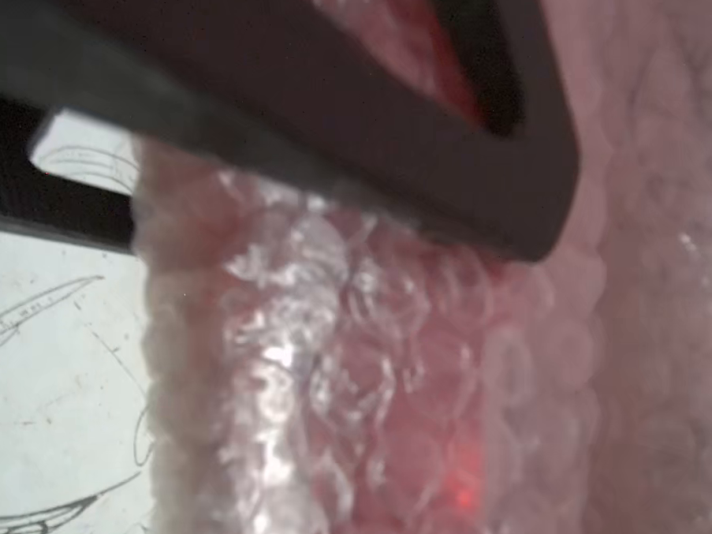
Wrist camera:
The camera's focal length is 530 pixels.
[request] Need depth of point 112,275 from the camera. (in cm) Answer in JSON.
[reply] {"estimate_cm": 14.8}
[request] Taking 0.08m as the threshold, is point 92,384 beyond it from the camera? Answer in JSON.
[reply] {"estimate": true}
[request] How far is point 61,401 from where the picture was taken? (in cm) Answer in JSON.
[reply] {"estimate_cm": 15.5}
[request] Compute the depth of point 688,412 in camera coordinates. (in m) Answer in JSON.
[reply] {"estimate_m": 0.099}
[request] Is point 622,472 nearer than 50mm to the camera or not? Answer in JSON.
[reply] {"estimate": false}
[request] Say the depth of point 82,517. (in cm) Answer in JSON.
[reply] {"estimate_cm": 15.1}
